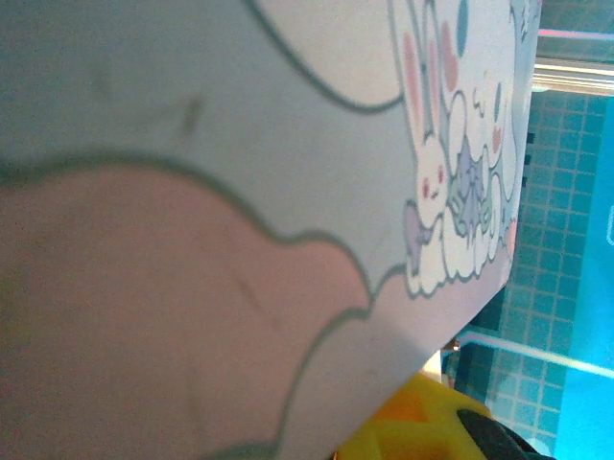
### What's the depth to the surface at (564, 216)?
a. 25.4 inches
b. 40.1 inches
a

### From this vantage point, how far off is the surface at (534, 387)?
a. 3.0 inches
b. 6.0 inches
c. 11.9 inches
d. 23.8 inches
d

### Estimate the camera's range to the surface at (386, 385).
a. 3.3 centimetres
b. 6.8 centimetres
b

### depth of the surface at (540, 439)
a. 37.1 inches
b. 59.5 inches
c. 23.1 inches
c

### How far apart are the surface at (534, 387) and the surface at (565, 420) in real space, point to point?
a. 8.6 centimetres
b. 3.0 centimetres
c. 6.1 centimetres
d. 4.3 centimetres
c

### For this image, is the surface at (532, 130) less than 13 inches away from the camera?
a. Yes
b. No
b

